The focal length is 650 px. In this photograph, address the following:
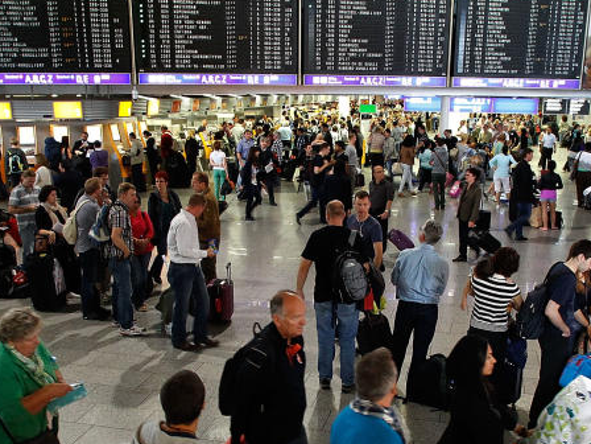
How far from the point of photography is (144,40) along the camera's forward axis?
993 centimetres

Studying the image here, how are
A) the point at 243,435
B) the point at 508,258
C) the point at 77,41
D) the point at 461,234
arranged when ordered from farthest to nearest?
the point at 461,234 > the point at 77,41 > the point at 508,258 > the point at 243,435

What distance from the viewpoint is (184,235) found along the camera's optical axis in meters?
6.70

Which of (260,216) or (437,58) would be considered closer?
(437,58)

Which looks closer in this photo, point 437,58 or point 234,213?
point 437,58

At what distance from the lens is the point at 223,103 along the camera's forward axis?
26.0 metres

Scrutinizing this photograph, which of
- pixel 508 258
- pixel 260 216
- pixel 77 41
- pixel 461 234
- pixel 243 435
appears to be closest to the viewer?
pixel 243 435

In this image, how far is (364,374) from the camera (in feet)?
8.86

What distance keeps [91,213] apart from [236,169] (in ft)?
36.6

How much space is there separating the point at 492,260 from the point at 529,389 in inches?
74.9

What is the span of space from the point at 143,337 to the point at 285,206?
9356mm

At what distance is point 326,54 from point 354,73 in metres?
0.53

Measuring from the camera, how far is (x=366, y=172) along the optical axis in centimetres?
1939

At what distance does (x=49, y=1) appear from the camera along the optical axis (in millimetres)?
9621

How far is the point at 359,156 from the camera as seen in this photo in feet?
63.2

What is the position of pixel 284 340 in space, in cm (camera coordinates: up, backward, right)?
(-67, -356, -6)

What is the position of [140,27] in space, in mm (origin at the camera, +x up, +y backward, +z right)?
(2782, -9885, -2235)

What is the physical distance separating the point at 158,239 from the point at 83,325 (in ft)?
5.00

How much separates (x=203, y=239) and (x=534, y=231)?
8.21 metres

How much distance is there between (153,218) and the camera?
29.6 ft

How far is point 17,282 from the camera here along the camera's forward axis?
920cm

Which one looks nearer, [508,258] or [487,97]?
[508,258]

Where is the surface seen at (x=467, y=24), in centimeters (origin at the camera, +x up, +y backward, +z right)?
(316, -1085, 282)
